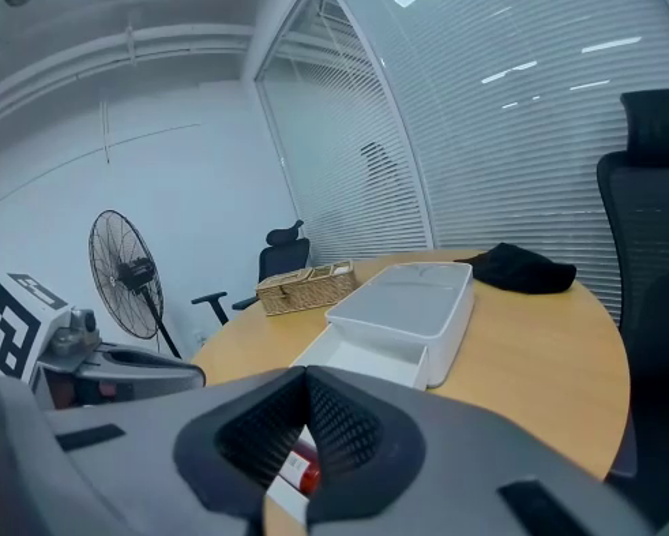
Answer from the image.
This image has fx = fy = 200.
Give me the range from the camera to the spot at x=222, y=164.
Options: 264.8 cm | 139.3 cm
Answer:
139.3 cm
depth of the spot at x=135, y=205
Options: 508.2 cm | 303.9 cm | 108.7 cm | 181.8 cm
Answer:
108.7 cm
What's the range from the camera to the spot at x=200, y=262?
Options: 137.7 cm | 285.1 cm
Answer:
137.7 cm
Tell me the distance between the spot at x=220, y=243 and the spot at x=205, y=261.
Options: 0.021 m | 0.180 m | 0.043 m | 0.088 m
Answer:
0.180 m
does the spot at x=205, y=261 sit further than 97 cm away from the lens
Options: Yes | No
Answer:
Yes
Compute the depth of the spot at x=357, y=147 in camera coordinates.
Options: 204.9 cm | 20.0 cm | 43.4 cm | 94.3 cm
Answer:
94.3 cm
